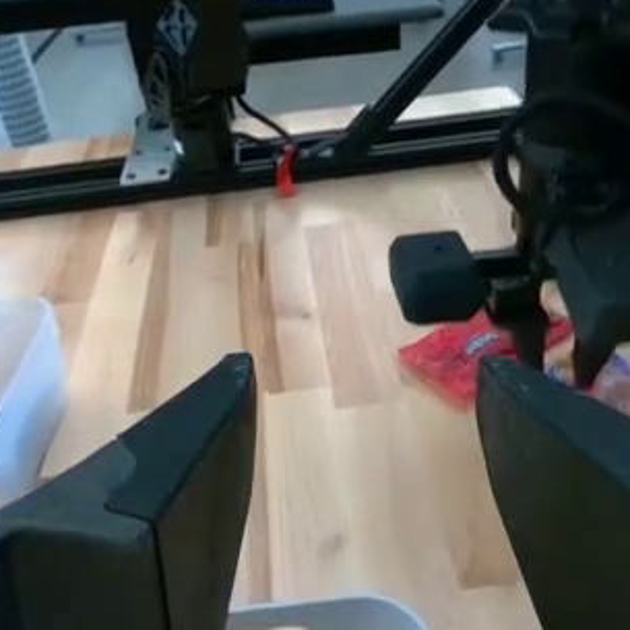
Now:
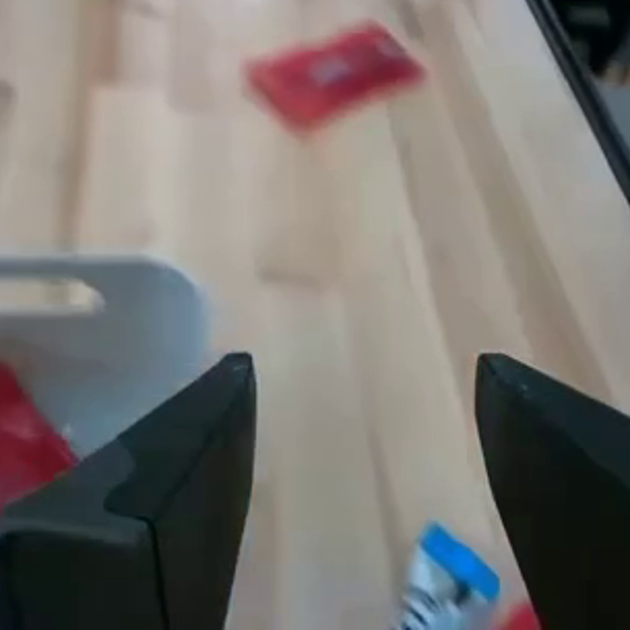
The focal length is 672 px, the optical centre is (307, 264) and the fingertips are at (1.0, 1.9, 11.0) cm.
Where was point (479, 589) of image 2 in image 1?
out of view
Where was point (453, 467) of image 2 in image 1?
out of view
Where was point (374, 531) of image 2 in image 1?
out of view
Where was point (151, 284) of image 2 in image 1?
[361, 614]
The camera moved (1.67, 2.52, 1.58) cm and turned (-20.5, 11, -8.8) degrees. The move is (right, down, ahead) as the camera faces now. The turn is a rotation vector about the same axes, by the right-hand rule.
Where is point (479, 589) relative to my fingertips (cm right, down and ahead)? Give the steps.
In image 1: out of view, so can't triangulate
Estimated depth ≈ 25.5 cm
Right of the camera = (x - centre x) · depth / focal length = (479 - 307) · 25.5 / 672 = 6.5 cm
Down from the camera = (y - centre y) · depth / focal length = (589 - 264) · 25.5 / 672 = 12.3 cm
Offset = (right, down, depth) - fingertips = (6.5, 12.3, 25.5) - (1.0, 1.9, 11.0) = (5.5, 10.4, 14.5) cm
Between the fingers? no
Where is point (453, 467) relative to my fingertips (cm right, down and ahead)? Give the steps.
In image 1: out of view, so can't triangulate
Estimated depth ≈ 29.2 cm
Right of the camera = (x - centre x) · depth / focal length = (453 - 307) · 29.2 / 672 = 6.3 cm
Down from the camera = (y - centre y) · depth / focal length = (467 - 264) · 29.2 / 672 = 8.8 cm
Offset = (right, down, depth) - fingertips = (6.3, 8.8, 29.2) - (1.0, 1.9, 11.0) = (5.3, 6.9, 18.2) cm
Between the fingers? no
